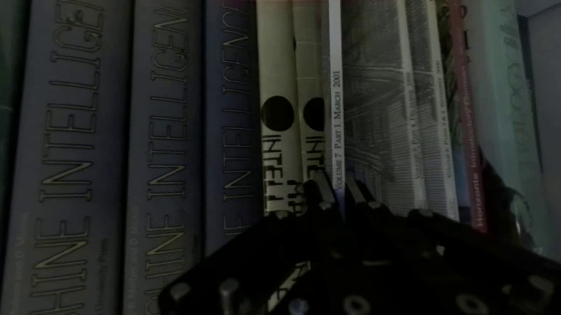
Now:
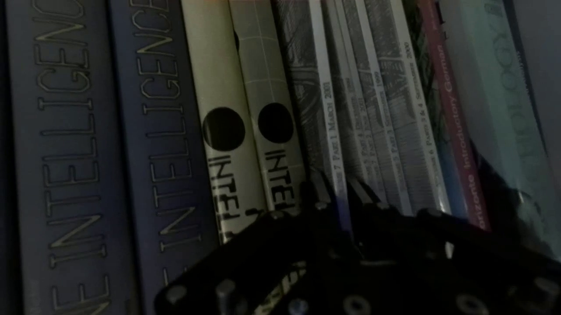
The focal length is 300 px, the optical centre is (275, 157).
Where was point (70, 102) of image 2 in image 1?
[171, 76]
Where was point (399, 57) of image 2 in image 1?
[430, 72]
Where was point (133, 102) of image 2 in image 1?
[215, 83]
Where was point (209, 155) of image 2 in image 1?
[264, 133]
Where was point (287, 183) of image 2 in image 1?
[320, 164]
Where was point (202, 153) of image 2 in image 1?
[258, 130]
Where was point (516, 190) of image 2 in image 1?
[511, 189]
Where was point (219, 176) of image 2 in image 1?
[270, 150]
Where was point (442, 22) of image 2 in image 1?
[467, 47]
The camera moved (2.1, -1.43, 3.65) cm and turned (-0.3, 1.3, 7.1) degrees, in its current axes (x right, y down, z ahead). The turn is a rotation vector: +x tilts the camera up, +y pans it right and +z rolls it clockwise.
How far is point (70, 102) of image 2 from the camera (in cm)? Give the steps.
Same point in image 1: (171, 76)
Lens distortion: small
With the camera's turn undone = (171, 76) rotated by (0.3, -1.3, -7.1) degrees = (154, 88)
Disparity in x = 154 − 70 = 84 px
Pixels from centre = 154 − 275 = -121 px
Depth = (focal length × move right − pixels from centre × move ahead) ÷ disparity = (300 × 2.1 − (-121) × 3.65) ÷ 84 = (630 − (-441.65)) ÷ 84 = 1071.65 ÷ 84 = 12.8 cm
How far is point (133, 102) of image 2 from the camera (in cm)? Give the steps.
Same point in image 1: (215, 83)
Lens distortion: small
With the camera's turn undone = (215, 83) rotated by (0.3, -1.3, -7.1) degrees = (199, 89)
Disparity in x = 199 − 133 = 66 px
Pixels from centre = 199 − 275 = -76 px
Depth = (focal length × move right − pixels from centre × move ahead) ÷ disparity = (300 × 2.1 − (-76) × 3.65) ÷ 66 = (630 − (-277.4)) ÷ 66 = 907.4 ÷ 66 = 13.7 cm
